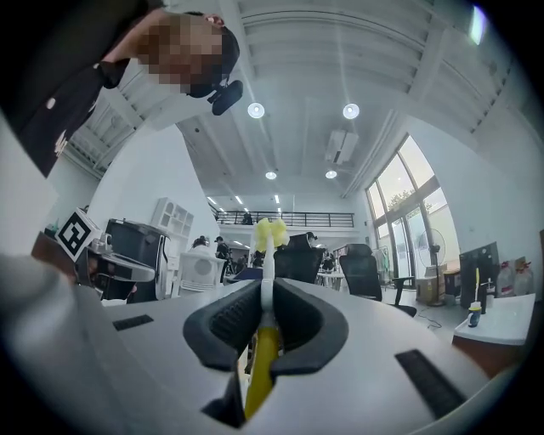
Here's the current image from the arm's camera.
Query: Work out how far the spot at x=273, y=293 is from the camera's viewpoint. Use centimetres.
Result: 9 cm
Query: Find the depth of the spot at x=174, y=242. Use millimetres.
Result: 2460 mm
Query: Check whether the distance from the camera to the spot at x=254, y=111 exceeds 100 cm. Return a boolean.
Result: True
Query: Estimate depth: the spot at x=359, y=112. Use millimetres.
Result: 2669 mm
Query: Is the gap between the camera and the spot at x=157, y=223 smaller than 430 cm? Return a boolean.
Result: True
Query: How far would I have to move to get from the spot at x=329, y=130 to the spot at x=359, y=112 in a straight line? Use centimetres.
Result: 112 cm
